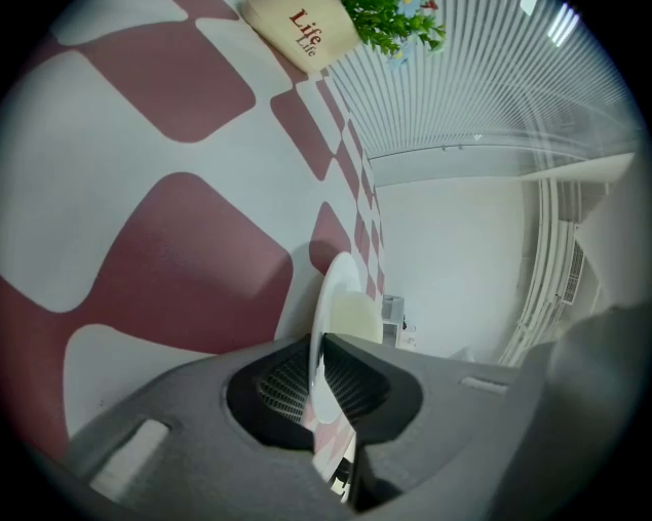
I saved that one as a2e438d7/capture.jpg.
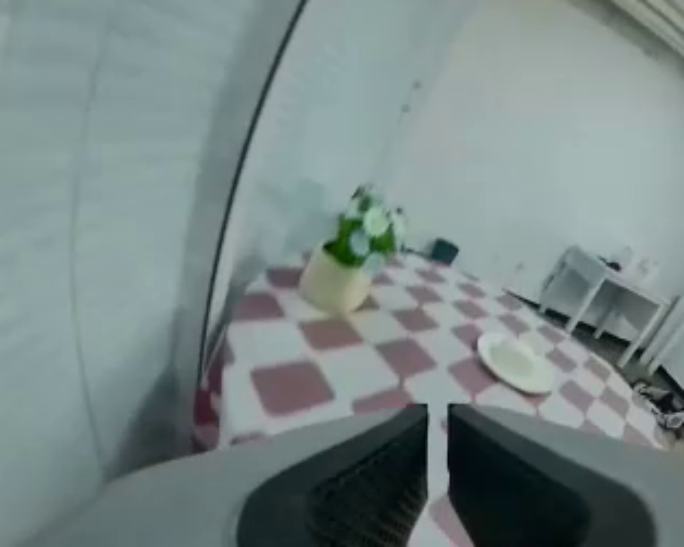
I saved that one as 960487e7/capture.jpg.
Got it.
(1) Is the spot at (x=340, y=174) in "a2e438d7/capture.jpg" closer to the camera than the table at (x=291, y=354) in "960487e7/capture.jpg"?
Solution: yes
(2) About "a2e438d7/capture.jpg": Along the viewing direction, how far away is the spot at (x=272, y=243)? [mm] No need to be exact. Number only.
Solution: 86
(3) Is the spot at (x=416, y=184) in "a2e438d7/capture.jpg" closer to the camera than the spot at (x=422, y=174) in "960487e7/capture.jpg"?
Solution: yes
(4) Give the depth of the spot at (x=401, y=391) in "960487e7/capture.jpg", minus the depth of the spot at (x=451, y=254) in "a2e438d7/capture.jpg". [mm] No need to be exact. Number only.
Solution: -1446
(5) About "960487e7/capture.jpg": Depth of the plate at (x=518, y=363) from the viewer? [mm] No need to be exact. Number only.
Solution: 511
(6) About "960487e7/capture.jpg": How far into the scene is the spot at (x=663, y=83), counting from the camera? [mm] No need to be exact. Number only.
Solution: 1661
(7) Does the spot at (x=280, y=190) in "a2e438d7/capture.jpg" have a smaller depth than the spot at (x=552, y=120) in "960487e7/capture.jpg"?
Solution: yes
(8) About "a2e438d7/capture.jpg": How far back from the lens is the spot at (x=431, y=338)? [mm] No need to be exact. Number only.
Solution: 2299
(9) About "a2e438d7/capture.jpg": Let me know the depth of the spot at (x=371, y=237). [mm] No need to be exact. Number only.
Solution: 300
